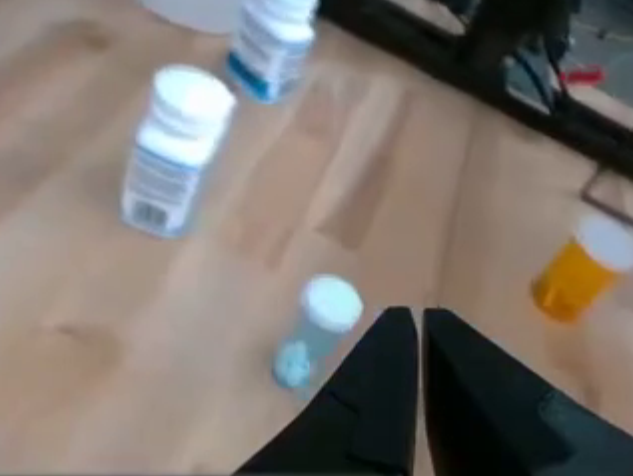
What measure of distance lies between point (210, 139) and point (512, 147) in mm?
349

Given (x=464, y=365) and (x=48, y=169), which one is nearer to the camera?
(x=464, y=365)

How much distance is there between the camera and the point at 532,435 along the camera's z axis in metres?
0.06

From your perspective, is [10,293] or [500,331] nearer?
[10,293]

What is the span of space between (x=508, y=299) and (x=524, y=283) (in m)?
0.03

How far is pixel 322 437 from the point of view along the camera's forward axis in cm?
6.5

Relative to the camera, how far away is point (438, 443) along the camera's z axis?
0.296 feet

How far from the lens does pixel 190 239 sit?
1.234 feet

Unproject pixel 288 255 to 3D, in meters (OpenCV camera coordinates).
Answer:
(-0.016, 0.010, 0.395)

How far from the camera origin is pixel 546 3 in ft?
1.81

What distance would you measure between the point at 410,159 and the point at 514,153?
0.13 m

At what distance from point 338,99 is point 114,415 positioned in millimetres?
332

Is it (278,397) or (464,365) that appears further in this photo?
(278,397)

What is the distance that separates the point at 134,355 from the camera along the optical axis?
1.029 feet

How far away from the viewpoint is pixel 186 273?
0.36m

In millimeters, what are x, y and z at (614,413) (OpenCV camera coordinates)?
(189, 111, 399)

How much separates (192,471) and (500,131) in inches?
17.39

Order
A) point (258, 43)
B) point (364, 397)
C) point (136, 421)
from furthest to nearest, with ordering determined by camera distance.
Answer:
point (258, 43), point (136, 421), point (364, 397)

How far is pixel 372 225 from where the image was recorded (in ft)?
1.45

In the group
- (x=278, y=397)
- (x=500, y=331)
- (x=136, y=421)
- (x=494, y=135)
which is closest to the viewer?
(x=136, y=421)

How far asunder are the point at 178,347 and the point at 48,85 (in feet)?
0.69

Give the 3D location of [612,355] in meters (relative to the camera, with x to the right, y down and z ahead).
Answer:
(0.206, 0.081, 0.438)

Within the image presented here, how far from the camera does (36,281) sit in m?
0.32
